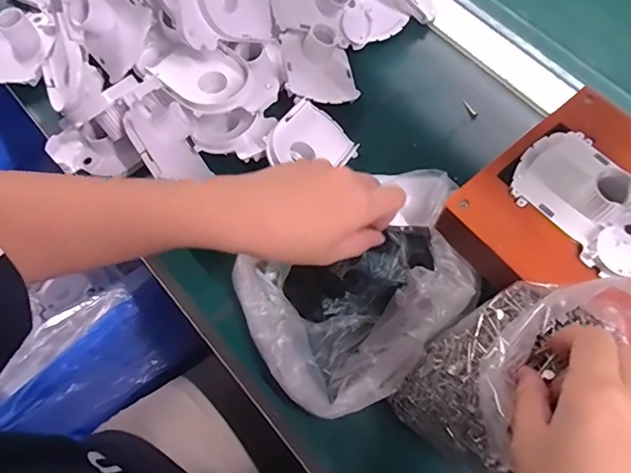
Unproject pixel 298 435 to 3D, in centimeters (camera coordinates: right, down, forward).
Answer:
(-1.2, 14.1, 34.2)

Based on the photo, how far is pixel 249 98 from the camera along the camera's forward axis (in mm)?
384

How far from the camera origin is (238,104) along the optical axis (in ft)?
1.25

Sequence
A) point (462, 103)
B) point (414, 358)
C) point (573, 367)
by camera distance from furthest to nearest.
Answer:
1. point (462, 103)
2. point (414, 358)
3. point (573, 367)

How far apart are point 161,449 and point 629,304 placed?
410mm

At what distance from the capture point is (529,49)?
17.77 inches

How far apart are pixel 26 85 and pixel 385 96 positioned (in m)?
0.34

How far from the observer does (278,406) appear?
34.6cm

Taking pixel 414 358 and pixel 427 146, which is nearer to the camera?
pixel 414 358

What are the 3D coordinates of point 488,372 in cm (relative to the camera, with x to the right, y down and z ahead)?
(8.9, 7.0, 24.8)

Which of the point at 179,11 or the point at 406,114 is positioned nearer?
the point at 179,11

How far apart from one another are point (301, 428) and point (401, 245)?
15.9 centimetres

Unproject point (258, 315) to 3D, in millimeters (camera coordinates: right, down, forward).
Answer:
(-42, 58, 353)

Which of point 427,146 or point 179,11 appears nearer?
point 179,11

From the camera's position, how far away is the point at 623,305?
246 millimetres

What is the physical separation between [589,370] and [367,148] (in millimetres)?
262

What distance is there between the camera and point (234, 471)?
0.47 metres

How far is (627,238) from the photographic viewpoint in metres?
0.31

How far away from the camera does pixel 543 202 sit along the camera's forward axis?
0.32m

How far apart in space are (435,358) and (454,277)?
0.06 meters

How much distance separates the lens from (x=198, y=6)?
357 millimetres

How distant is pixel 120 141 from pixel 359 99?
210 mm

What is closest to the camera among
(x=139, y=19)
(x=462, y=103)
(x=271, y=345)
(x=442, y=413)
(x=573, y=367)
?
(x=573, y=367)
